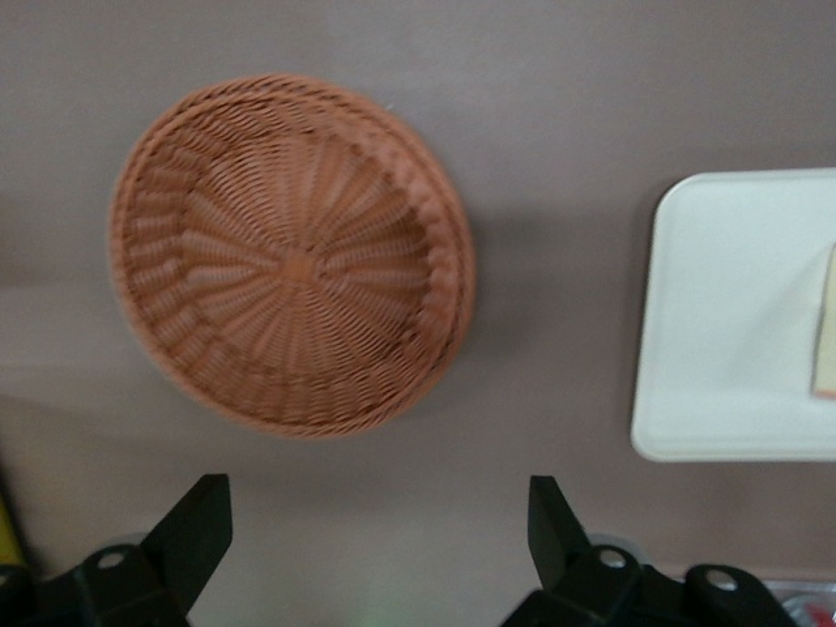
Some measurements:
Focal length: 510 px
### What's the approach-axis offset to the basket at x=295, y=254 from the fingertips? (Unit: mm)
Approximately 291 mm

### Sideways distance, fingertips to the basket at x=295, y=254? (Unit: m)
0.095 m left

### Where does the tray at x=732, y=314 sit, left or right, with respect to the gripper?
Right

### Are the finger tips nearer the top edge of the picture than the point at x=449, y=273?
Nope

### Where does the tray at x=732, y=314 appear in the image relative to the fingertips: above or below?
Above

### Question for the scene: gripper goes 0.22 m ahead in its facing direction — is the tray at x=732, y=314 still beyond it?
Yep

